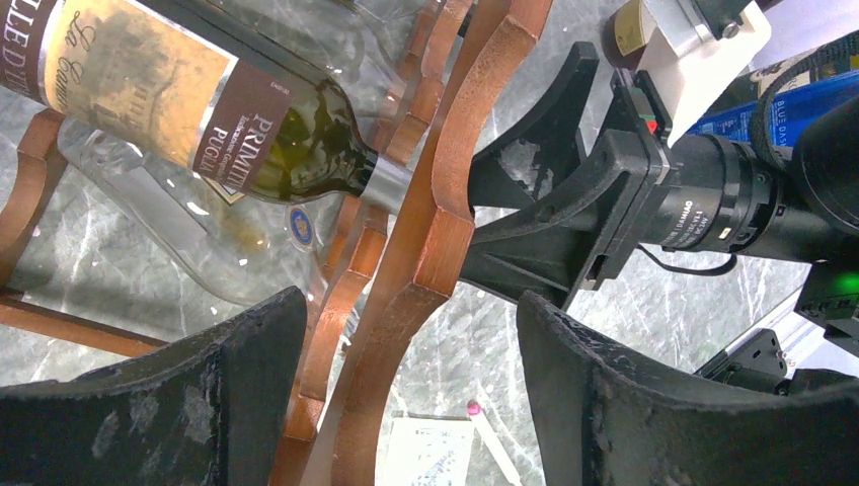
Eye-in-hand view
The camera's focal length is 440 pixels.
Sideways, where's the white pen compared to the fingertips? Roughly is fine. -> 2 in to the right
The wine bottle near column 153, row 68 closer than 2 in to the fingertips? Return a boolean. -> false
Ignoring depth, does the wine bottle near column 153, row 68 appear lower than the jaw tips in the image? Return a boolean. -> false
